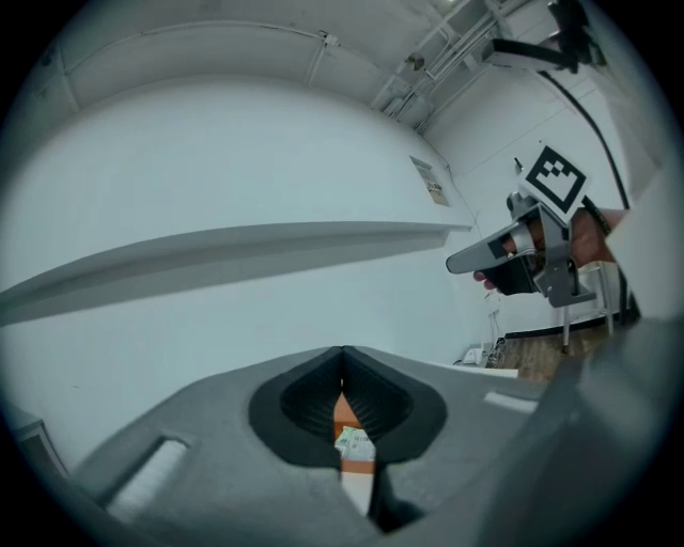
Question: is the surface at [246, 237] nearer to camera compared to the surface at [417, 245]
A) Yes
B) No
Answer: A

Question: How far is the surface at [379, 269] away from the surface at [470, 223]?
A) 6289 mm
B) 3004 mm
C) 1435 mm
Answer: C

Question: What's the camera-distance offset of the surface at [379, 269] beyond the surface at [289, 196]?
A) 317 mm
B) 222 mm
Answer: A

Question: Determine whether the surface at [470, 223] is located at a distance greater than 700 mm from the camera.
A) No
B) Yes
Answer: B

